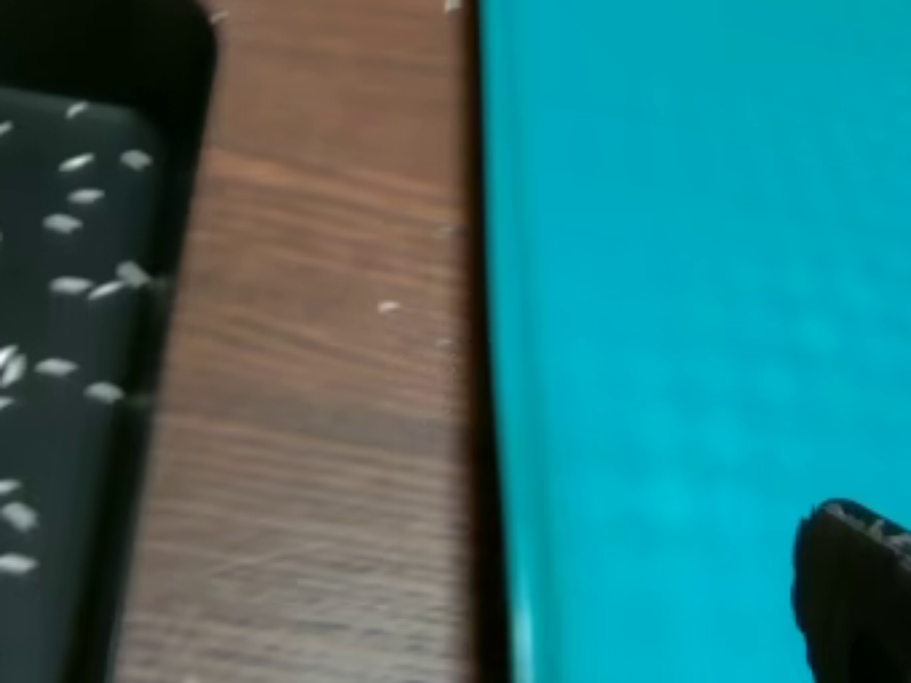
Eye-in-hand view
How much reach is still needed along the approach axis to get level with the black tray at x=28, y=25? No need to be exact. 141 mm
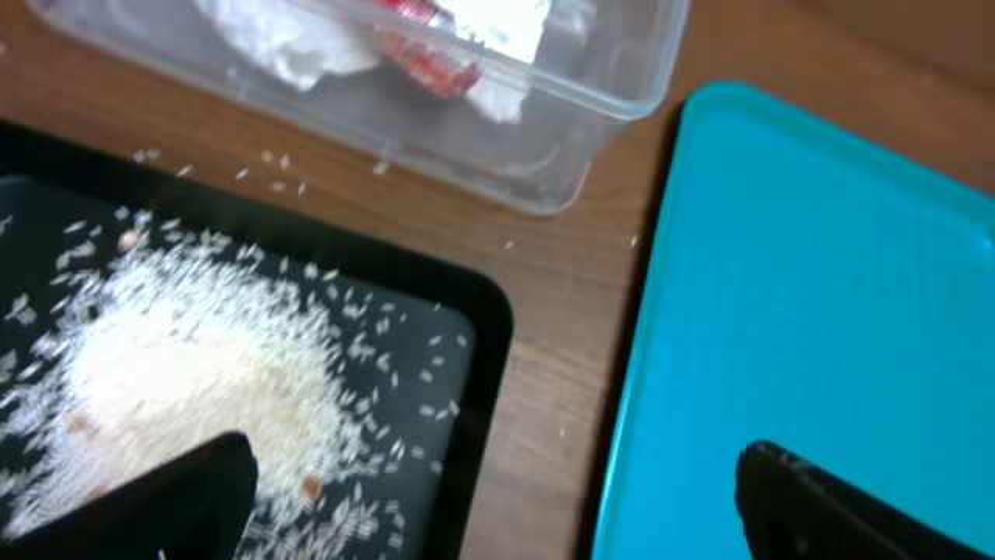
How much reach is still needed along the approach axis to get level with the red wrapper? No need to be exact. 168 mm
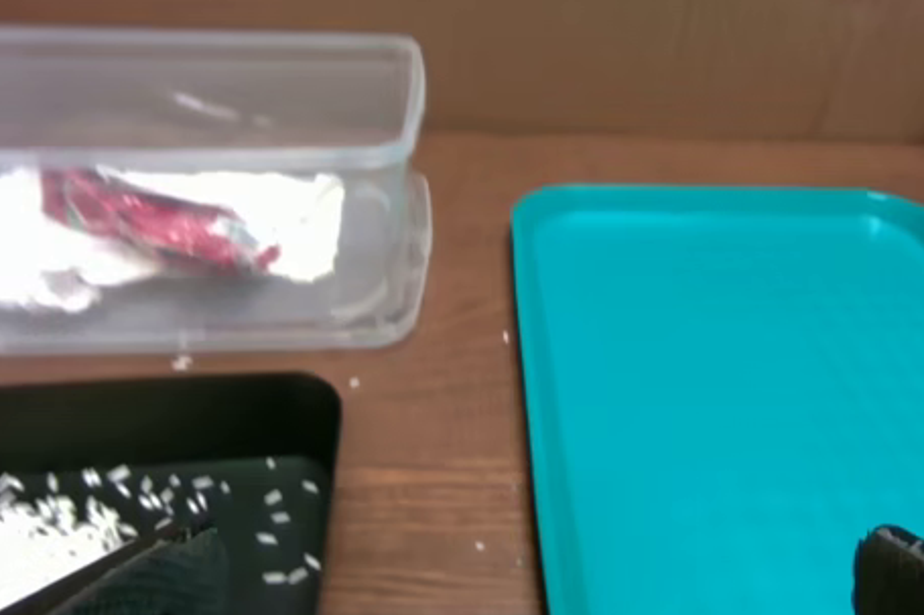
How much reach is still needed along the approach axis to get level with the black tray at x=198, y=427? No need to be exact. 147 mm
